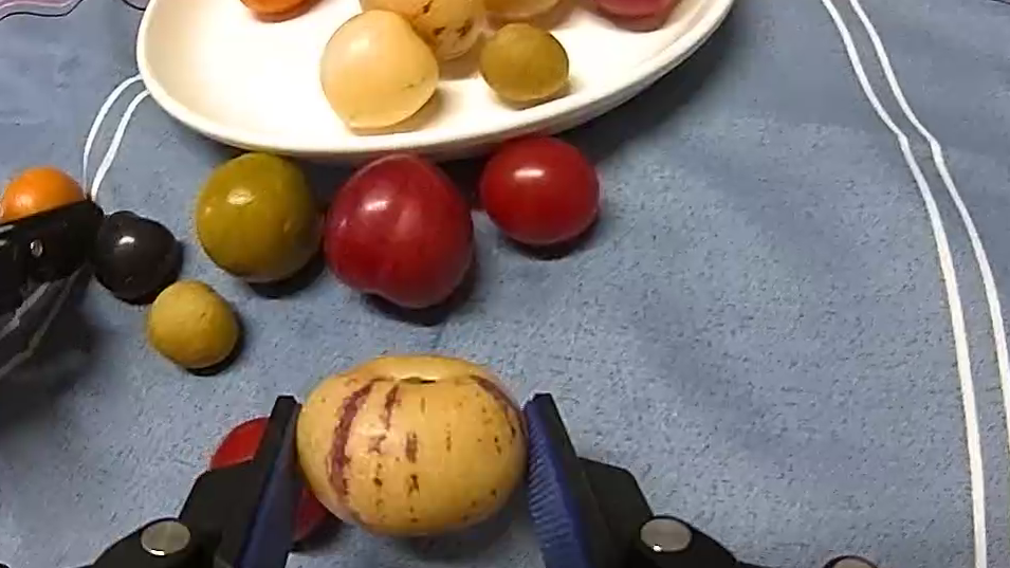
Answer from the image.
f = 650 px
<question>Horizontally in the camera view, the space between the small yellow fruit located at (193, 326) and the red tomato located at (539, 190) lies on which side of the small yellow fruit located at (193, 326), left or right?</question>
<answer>Right.</answer>
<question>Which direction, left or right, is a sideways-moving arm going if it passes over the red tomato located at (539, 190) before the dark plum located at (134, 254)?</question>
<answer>Left.</answer>
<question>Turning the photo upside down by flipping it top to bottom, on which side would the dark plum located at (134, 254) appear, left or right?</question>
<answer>Left.</answer>
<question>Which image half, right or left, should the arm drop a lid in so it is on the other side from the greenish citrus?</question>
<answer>Right.</answer>
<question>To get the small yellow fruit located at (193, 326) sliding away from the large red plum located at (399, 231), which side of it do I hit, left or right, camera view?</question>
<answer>Right.</answer>
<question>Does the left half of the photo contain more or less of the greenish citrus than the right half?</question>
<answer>More.</answer>
